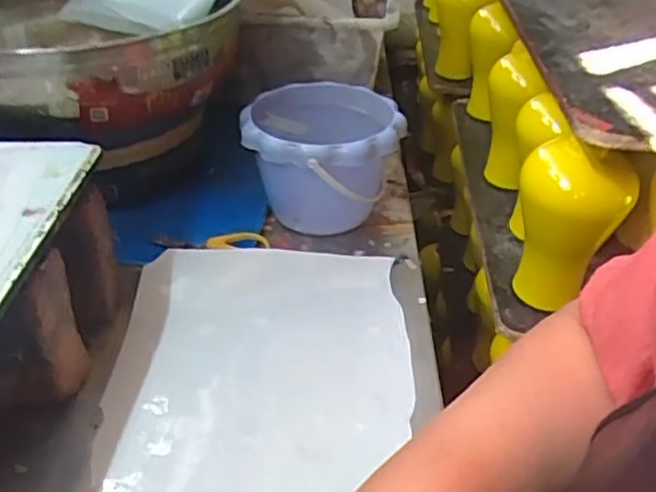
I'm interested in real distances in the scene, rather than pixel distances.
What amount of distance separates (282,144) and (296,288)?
0.417 feet

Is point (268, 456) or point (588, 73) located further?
point (588, 73)

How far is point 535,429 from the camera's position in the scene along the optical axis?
0.309 meters

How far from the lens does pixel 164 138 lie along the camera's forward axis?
62.8 centimetres

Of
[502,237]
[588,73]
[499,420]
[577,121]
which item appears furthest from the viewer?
[502,237]

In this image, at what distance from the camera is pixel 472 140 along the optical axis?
102.6 centimetres

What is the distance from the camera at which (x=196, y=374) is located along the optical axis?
1.609 ft

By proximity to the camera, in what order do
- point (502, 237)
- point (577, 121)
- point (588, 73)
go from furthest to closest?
point (502, 237), point (588, 73), point (577, 121)

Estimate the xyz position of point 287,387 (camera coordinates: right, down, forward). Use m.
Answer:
(-0.031, 0.107, 0.488)

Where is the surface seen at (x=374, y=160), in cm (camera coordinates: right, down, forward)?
(4.2, -7.8, 58.3)

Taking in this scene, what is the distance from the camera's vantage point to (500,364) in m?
0.359

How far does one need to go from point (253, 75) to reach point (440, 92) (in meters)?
0.479

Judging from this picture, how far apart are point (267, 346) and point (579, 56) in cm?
42.2

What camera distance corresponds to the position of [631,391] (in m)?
0.306

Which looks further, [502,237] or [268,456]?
[502,237]

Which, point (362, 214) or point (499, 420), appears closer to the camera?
point (499, 420)

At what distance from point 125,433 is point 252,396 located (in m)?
0.092

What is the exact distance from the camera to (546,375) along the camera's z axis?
33.7cm

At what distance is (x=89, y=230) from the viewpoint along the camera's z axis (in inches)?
19.31

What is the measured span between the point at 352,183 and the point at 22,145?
0.914 ft

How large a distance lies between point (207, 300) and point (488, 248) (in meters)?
0.364

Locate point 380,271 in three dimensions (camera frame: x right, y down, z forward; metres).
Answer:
(0.049, 0.023, 0.595)

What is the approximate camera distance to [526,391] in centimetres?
32.9
